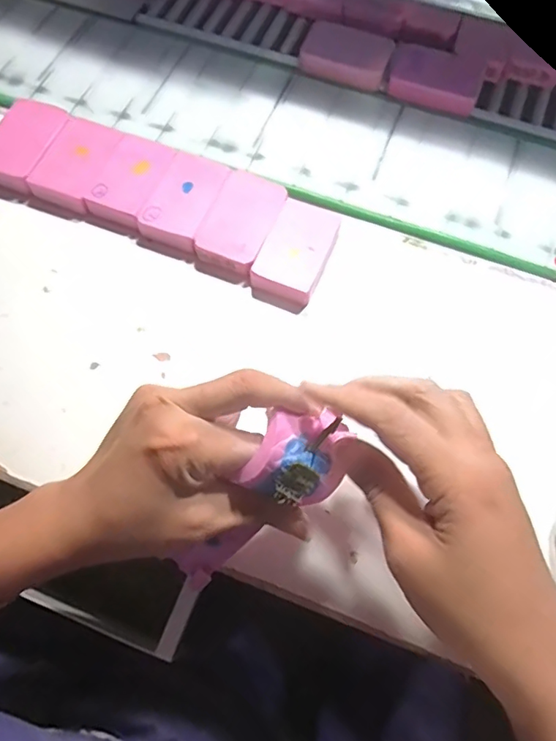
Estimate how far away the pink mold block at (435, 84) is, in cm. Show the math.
Edges: (391, 67), (481, 89)
Real size: about 7.5 cm
Apparent size = sqrt((481 - 391)^2 + (89 - 67)^2) = 93 px
Focal length: about 530 px
Distance from the camera = focal length * real size / apparent size = 530 * 7.5 / 93 = 42.7 cm
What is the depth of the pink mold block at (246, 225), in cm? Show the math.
Edges: (262, 178), (216, 270)
Real size: about 7.3 cm
Apparent size = sqrt((262 - 216)^2 + (270 - 178)^2) = 103 px
Distance from the camera = focal length * real size / apparent size = 530 * 7.3 / 103 = 37.6 cm
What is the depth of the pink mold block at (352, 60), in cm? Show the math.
Edges: (303, 42), (386, 68)
Real size: about 7.2 cm
Apparent size = sqrt((386 - 303)^2 + (68 - 42)^2) = 87 px
Distance from the camera = focal length * real size / apparent size = 530 * 7.2 / 87 = 43.9 cm
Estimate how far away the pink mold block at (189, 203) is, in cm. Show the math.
Edges: (200, 156), (160, 244)
Real size: about 7.1 cm
Apparent size = sqrt((200 - 160)^2 + (244 - 156)^2) = 97 px
Distance from the camera = focal length * real size / apparent size = 530 * 7.1 / 97 = 38.8 cm
